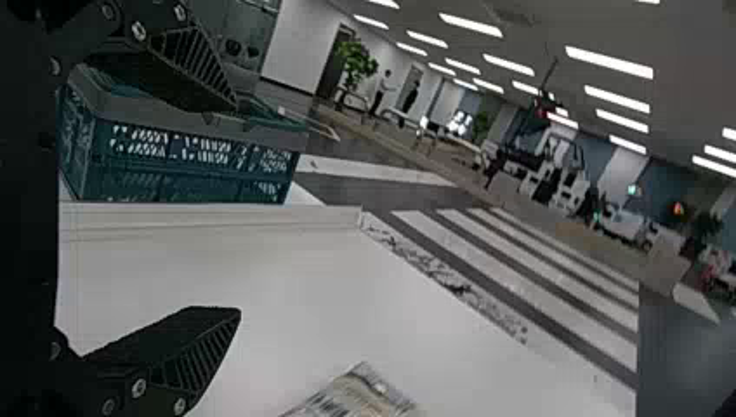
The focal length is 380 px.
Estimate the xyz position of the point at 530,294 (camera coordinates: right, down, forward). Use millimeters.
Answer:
(1290, 723, 3100)

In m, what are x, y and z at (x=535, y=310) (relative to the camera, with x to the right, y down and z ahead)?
(1.215, 0.777, 2.825)

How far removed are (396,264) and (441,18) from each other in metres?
7.444

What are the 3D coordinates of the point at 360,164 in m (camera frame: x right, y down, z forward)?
(-0.187, -0.579, 5.127)

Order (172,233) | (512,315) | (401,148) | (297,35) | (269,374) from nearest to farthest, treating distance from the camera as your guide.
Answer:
1. (269,374)
2. (172,233)
3. (512,315)
4. (401,148)
5. (297,35)

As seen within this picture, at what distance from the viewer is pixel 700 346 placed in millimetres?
3618

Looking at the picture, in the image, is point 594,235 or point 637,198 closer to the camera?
point 594,235

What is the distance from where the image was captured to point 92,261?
0.392 metres

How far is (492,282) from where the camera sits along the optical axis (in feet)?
9.842

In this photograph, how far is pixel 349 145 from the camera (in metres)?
6.268

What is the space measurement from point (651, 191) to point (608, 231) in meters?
3.545

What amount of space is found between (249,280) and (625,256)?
24.462 ft

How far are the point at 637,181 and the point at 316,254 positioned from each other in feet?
39.559

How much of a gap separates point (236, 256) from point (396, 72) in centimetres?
937.6

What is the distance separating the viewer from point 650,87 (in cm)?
582.1

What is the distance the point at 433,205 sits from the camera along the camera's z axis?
4.607m

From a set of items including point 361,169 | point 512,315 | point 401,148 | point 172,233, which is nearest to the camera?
point 172,233

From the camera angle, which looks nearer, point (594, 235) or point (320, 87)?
point (594, 235)

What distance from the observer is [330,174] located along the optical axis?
4.075 m

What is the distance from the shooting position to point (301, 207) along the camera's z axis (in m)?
0.644

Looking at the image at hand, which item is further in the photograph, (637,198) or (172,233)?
(637,198)

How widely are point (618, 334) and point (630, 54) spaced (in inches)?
148.67

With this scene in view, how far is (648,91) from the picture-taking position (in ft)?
19.590
